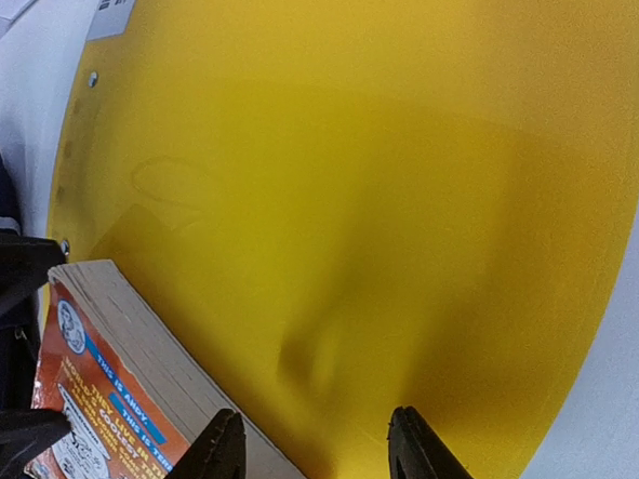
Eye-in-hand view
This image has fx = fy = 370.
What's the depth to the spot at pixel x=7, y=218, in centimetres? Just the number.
22.5
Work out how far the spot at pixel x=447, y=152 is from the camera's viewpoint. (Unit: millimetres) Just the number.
90
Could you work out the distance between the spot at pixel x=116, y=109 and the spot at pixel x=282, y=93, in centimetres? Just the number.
10.3
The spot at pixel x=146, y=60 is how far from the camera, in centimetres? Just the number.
14.9
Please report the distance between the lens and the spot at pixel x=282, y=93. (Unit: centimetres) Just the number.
11.3
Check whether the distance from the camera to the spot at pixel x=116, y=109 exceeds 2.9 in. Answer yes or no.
Yes.
